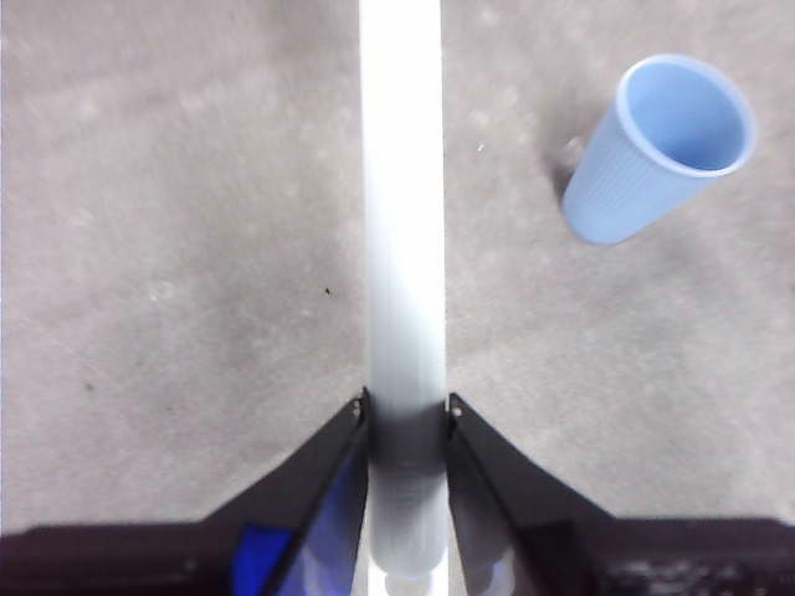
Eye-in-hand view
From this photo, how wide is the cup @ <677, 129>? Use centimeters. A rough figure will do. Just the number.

7

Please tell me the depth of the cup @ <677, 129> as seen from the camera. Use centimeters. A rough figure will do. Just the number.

36

